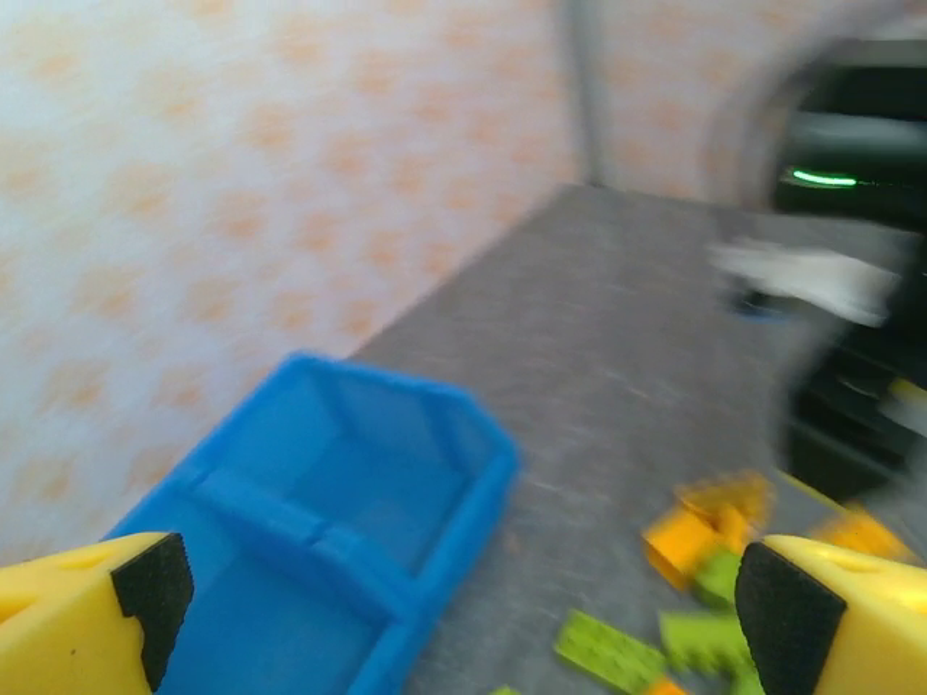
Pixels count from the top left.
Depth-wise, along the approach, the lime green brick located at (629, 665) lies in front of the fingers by 167 millimeters.
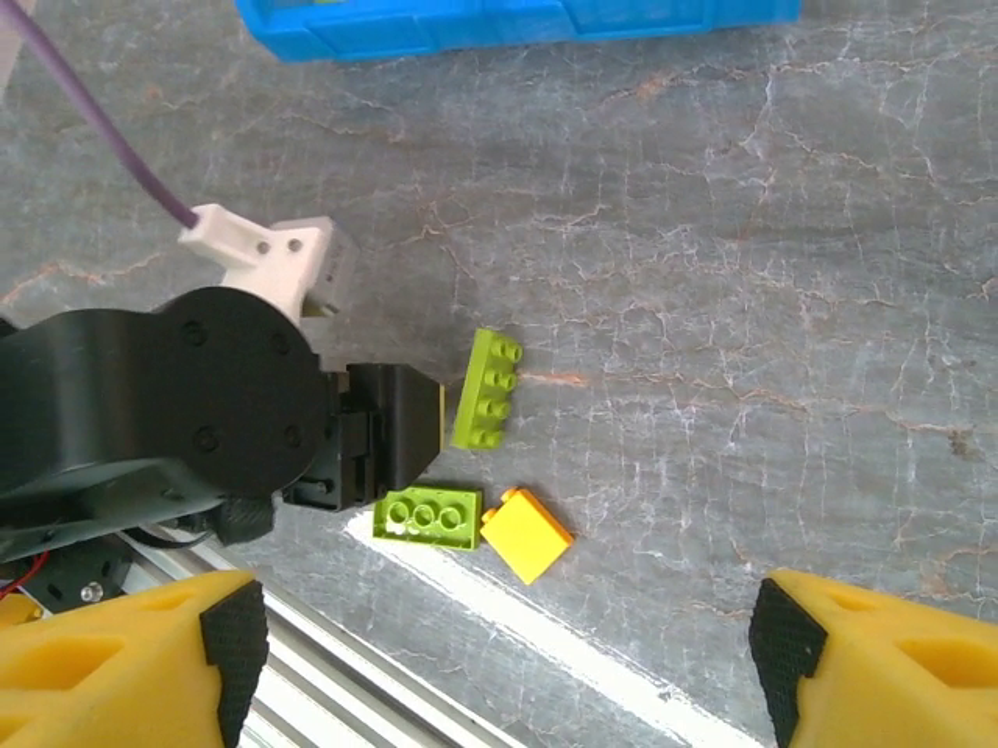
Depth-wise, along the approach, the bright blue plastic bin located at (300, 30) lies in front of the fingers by 337 millimeters.
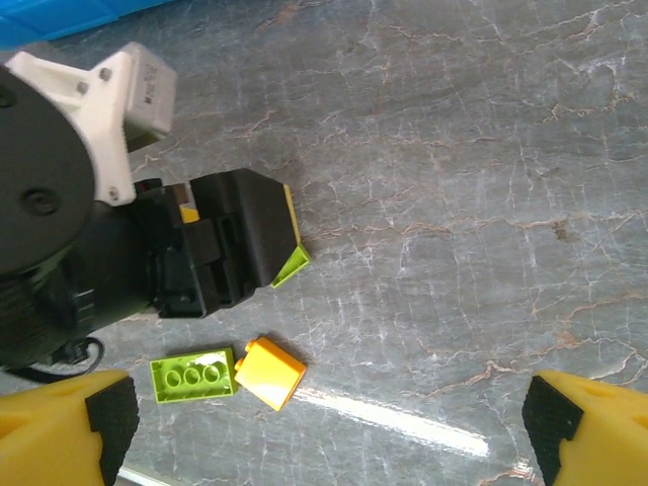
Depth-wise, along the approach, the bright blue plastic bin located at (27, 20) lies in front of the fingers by 259 millimeters.
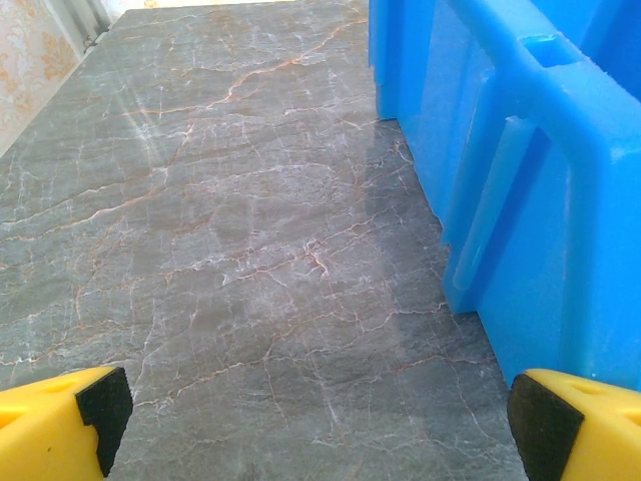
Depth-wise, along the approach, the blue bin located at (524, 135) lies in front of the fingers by 31 millimeters.
